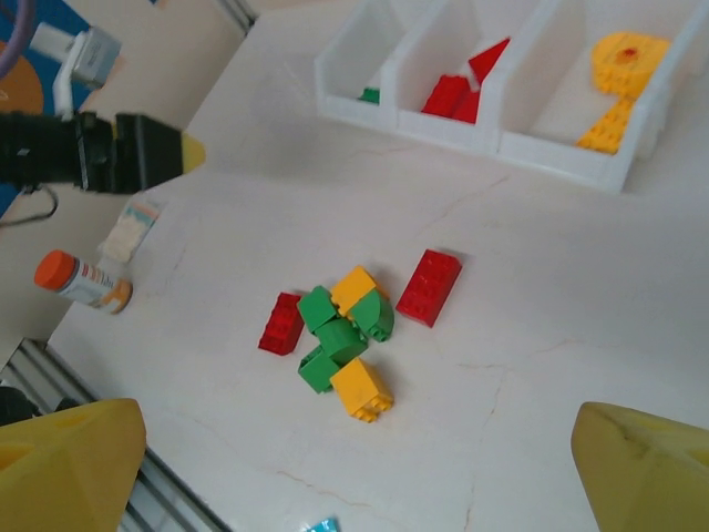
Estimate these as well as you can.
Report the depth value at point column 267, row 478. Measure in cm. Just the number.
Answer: 39.4
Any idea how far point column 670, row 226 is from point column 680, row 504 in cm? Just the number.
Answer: 32.9
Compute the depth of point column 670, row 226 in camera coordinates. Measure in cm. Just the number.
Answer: 32.5
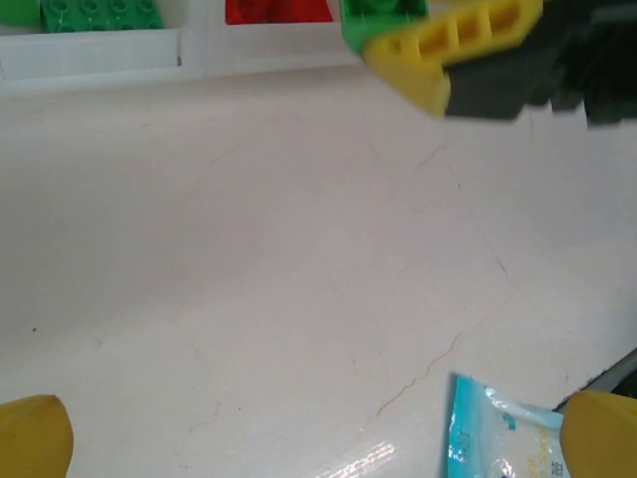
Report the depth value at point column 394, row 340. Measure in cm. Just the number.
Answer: 33.8
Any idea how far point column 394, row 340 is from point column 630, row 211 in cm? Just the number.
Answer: 35.6
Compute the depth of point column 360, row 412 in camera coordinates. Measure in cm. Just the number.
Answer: 31.1
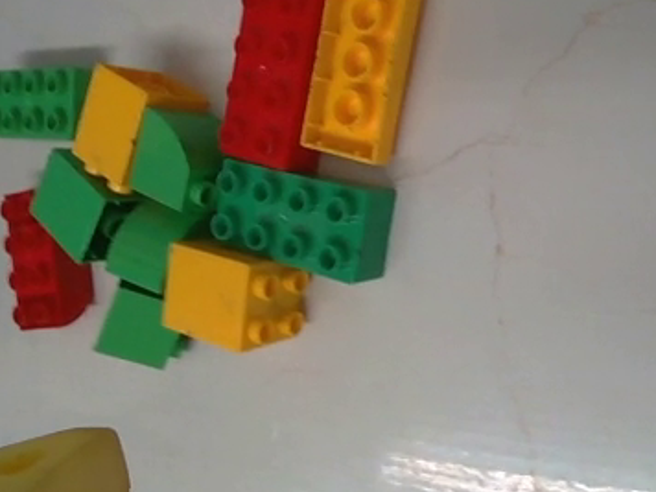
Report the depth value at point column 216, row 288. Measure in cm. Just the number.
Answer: 25.9
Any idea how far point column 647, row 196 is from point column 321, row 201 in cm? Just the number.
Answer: 10.4
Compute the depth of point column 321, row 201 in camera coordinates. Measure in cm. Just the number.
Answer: 24.4
